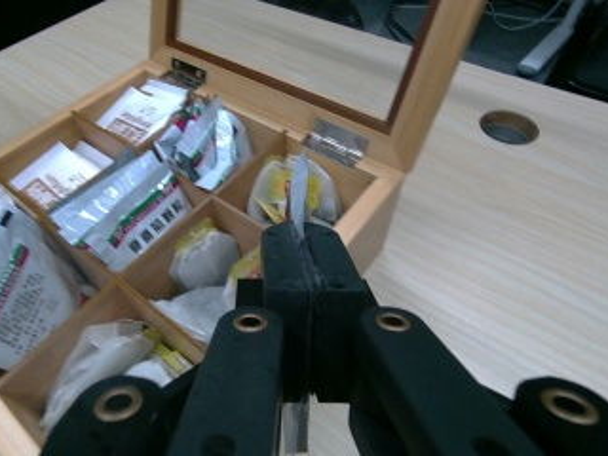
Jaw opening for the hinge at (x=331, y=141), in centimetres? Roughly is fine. 2
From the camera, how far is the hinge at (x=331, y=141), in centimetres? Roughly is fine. 26
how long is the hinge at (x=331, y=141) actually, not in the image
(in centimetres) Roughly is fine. 4
